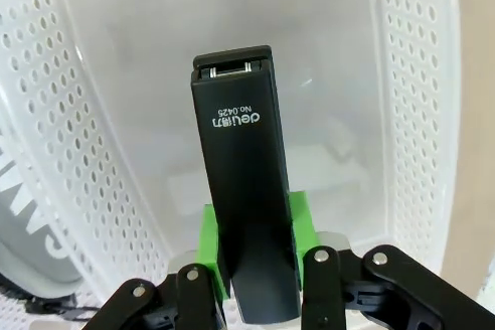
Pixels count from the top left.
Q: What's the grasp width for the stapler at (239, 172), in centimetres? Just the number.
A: 2.9
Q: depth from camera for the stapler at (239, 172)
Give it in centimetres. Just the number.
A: 13.4
